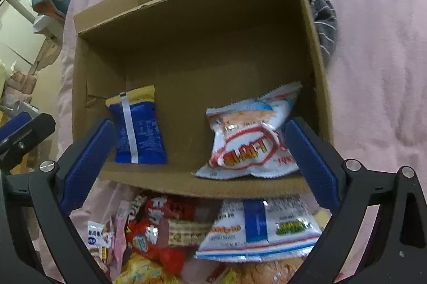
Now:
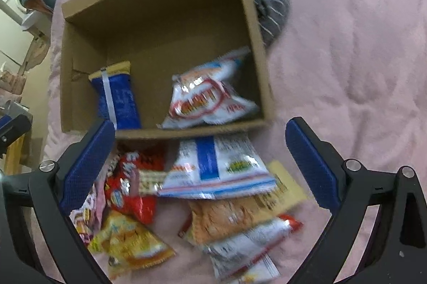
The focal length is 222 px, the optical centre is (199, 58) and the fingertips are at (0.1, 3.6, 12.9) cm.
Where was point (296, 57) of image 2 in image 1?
[347, 93]
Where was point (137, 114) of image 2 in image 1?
[163, 148]
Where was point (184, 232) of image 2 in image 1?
[214, 278]
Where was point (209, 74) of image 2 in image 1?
[261, 120]
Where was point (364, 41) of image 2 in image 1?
[416, 76]
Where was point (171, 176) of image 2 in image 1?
[211, 237]
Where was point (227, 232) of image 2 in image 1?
out of view
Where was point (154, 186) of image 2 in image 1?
[186, 238]
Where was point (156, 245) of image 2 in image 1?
out of view
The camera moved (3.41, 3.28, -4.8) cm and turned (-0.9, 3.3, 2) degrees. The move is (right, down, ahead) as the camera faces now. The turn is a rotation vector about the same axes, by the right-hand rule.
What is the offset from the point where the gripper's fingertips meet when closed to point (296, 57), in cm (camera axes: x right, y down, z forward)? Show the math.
In image 1: (347, 93)
Lens distortion: too large to triangulate
Depth ~ 27.4 cm
Right of the camera ~ 12.8 cm
Down from the camera ~ -0.1 cm
From the fingertips = (right, down, depth) - fingertips = (12.8, -0.1, 27.4) - (0.1, 3.6, 12.9) = (12.7, -3.7, 14.5) cm
Between the fingers? no
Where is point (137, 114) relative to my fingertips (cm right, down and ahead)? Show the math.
In image 1: (163, 148)
Lens distortion: too large to triangulate
Depth ~ 32.5 cm
Right of the camera ~ -9.6 cm
Down from the camera ~ 8.7 cm
From the fingertips = (right, down, depth) - fingertips = (-9.6, 8.7, 32.5) - (0.1, 3.6, 12.9) = (-9.7, 5.1, 19.6) cm
Between the fingers? no
